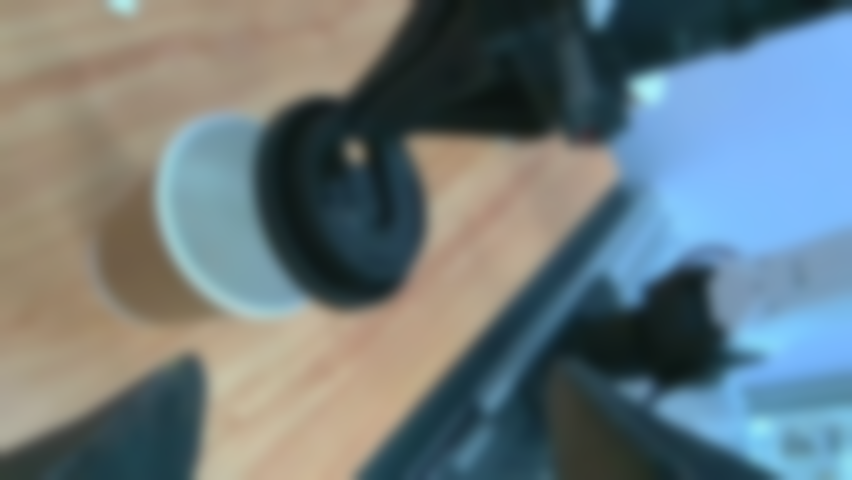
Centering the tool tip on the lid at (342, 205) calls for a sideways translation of 1.5cm left.
